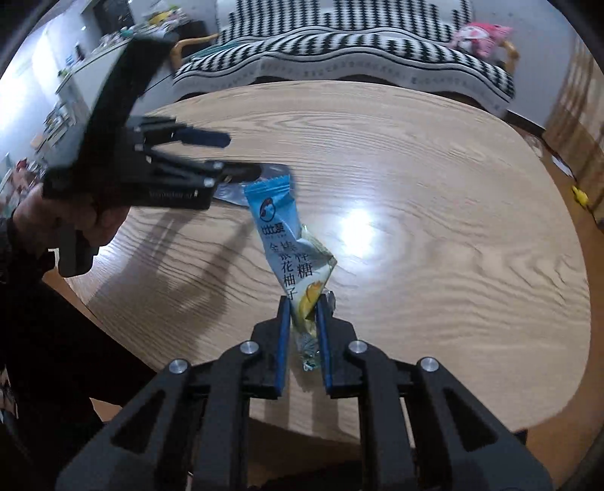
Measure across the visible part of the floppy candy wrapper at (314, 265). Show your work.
Real size: about 3.3 cm
Endpoints: (277, 278), (335, 258)
Size in pixels = sqrt((335 - 277)^2 + (278 - 258)^2) = 61 px
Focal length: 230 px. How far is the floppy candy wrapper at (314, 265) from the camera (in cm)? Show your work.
Depth = focal length * real size / size in pixels = 230 * 3.3 / 61 = 12.4 cm
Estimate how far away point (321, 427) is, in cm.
11.2
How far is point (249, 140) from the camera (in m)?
0.283
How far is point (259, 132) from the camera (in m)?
0.291
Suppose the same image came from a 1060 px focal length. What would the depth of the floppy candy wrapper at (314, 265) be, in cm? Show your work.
Depth = focal length * real size / size in pixels = 1060 * 3.3 / 61 = 57.3 cm
